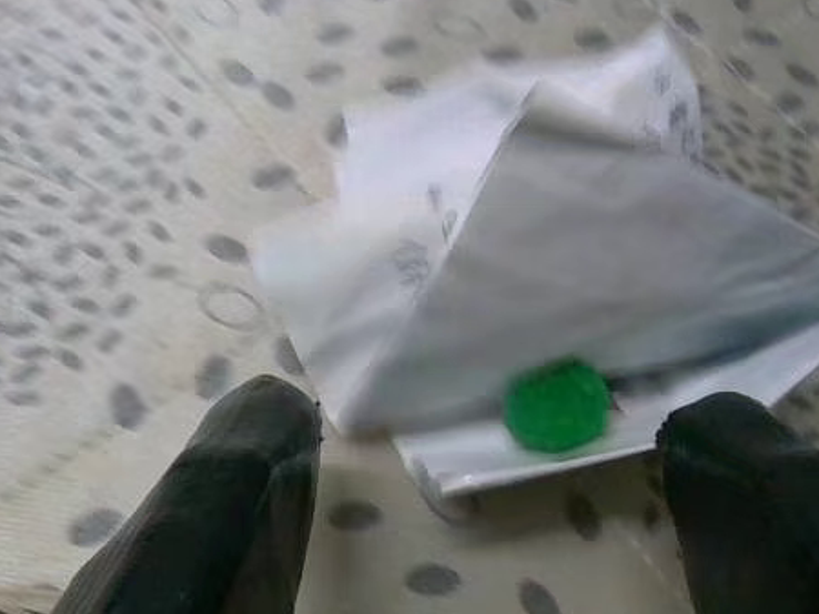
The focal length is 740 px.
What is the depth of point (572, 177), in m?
0.108
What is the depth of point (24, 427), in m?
0.127
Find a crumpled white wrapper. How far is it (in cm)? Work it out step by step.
Location: (572, 303)
Opposite edges: (297, 354), (745, 189)
Apparent size = √((745 - 297)² + (354 - 189)²) = 477 px
Actual size ≈ 8.0 cm
Depth = focal length · actual size / apparent size = 740 · 8.0 / 477 = 12.4 cm
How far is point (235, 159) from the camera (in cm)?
15.3
